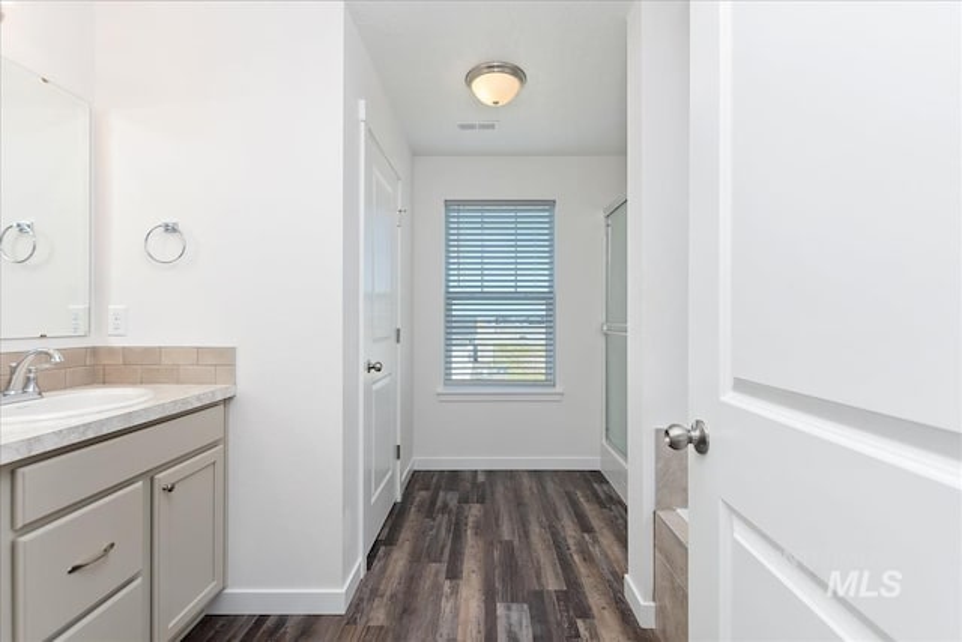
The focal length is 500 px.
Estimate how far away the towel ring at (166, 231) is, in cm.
199.5
